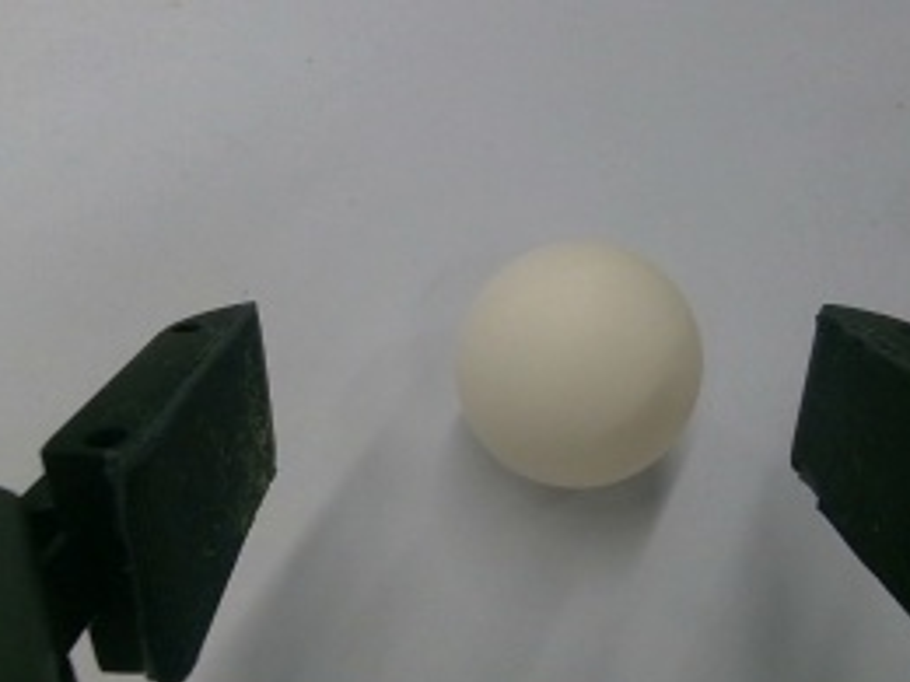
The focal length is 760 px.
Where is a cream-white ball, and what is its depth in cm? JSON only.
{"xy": [579, 361], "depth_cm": 10.6}
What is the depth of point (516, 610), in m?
0.125
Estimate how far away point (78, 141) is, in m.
0.163
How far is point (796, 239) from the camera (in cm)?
17.4
